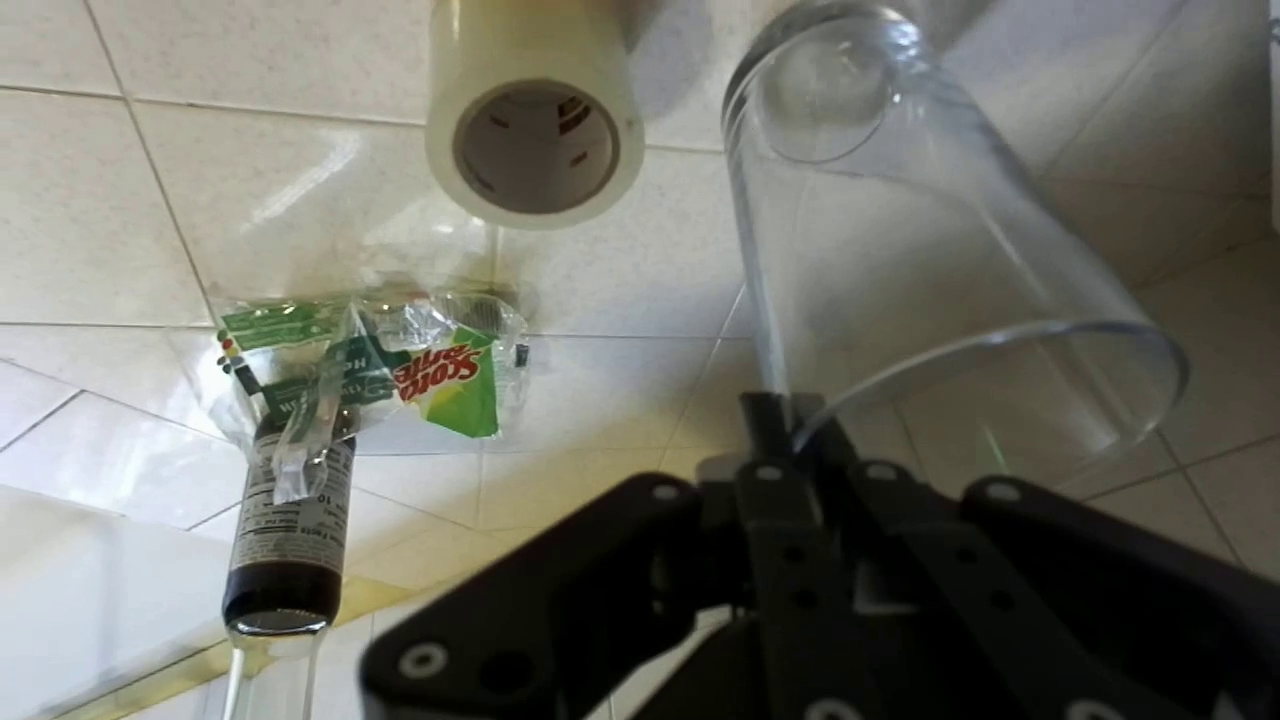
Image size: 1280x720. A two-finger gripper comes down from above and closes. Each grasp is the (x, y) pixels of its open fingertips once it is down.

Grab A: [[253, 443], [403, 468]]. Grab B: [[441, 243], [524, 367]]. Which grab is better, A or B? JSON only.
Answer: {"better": "A", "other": "slips"}

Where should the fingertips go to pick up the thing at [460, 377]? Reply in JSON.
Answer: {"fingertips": [[303, 366], [421, 471]]}

